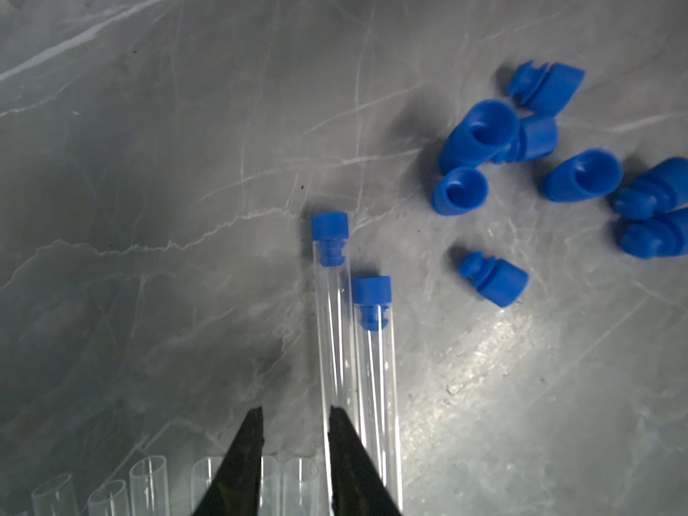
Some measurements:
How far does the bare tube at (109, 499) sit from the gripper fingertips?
The gap is 0.123 meters.
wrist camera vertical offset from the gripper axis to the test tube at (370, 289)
Go 0.026 meters up.
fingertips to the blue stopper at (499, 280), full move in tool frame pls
Move the gripper 0.072 meters right, 0.033 meters up and 0.030 meters forward.
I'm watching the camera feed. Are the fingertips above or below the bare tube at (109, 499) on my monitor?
The fingertips appear above the bare tube at (109, 499) in the picture.
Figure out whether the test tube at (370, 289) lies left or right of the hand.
Right, judging by the image.
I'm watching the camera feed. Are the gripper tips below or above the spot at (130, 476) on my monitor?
The gripper tips appear above the spot at (130, 476) in the shot.
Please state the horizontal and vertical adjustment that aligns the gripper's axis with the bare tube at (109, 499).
The sideways and vertical offset from the gripper's axis to the bare tube at (109, 499) is 0.096 meters left and 0.075 meters down.
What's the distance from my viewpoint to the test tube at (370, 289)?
0.114 meters.
